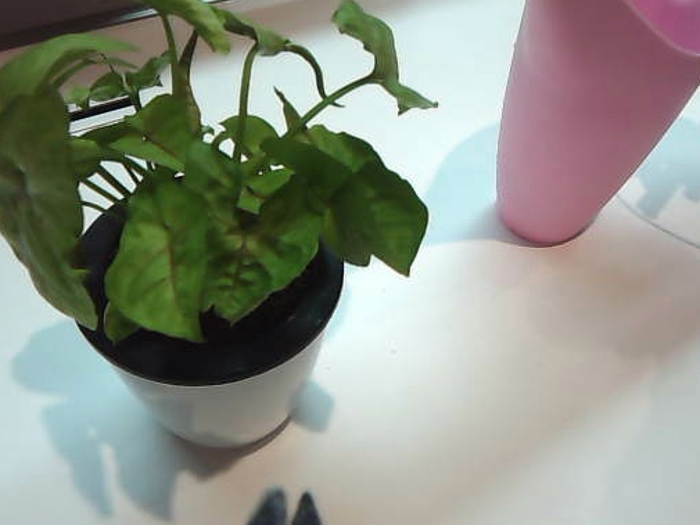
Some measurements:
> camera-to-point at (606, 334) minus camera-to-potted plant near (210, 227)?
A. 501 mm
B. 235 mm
B.
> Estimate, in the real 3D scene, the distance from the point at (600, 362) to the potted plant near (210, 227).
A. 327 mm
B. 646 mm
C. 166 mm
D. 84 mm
A.
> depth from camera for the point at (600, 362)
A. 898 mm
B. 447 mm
B.
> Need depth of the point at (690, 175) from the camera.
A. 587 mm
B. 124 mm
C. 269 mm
A.
